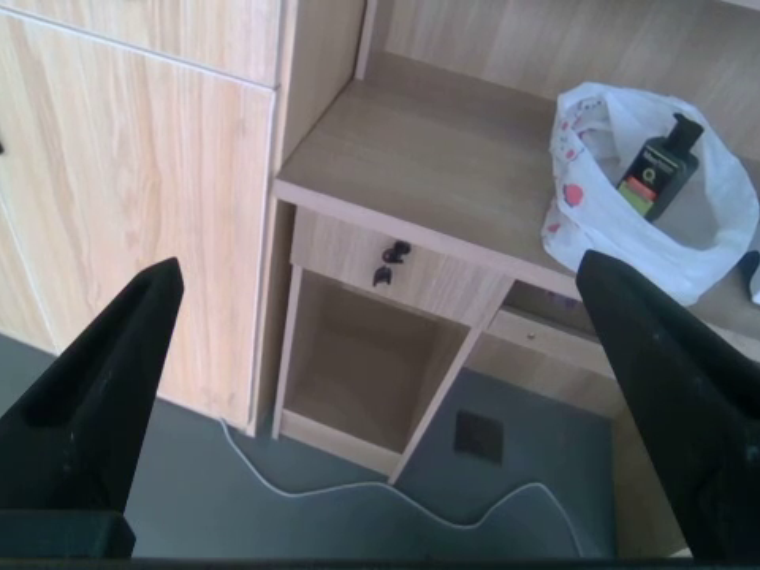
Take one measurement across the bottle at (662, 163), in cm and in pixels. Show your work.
Real span ~ 6.0 cm
Opposite edges: (641, 147), (685, 181)
Apparent span = sqrt((685 - 641)**2 + (181 - 147)**2) = 56 px
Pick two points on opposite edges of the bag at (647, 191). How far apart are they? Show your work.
Real span ~ 21.1 cm
Opposite edges: (553, 161), (755, 225)
Apparent span = sqrt((755 - 553)**2 + (225 - 161)**2) = 212 px
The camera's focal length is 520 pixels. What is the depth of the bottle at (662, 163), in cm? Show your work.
Distance = focal length * real span / apparent span = 520 * 6.0 / 56 = 55.7 cm
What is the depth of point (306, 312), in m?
0.80
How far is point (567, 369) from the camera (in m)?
1.08
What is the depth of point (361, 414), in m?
0.95
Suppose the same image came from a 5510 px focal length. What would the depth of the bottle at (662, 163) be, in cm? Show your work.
Distance = focal length * real span / apparent span = 5510 * 6.0 / 56 = 590.4 cm
